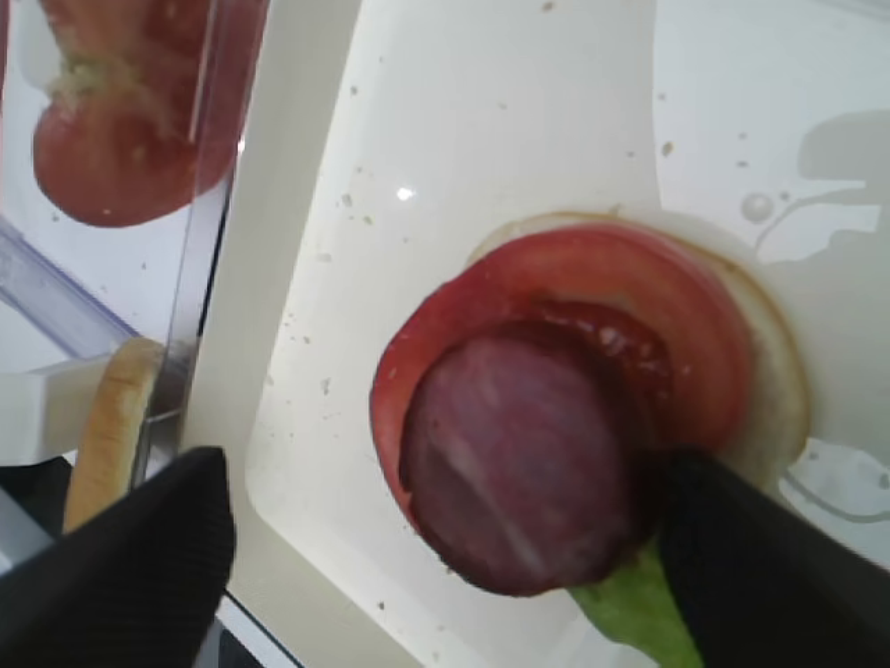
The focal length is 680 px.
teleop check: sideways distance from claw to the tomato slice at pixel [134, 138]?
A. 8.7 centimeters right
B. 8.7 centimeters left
B. 8.7 centimeters left
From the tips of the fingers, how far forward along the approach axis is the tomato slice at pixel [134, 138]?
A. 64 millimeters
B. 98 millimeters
B. 98 millimeters
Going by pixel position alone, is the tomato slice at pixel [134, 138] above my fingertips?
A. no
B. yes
B. yes
